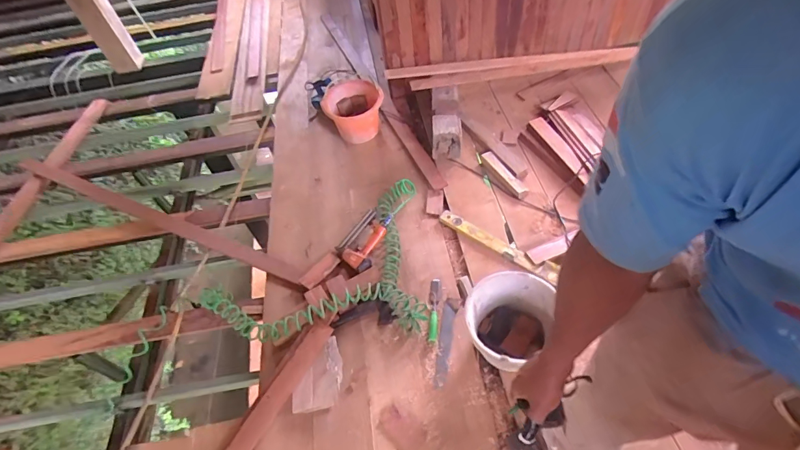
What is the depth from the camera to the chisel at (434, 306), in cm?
141.8
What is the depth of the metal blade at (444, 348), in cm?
134.6
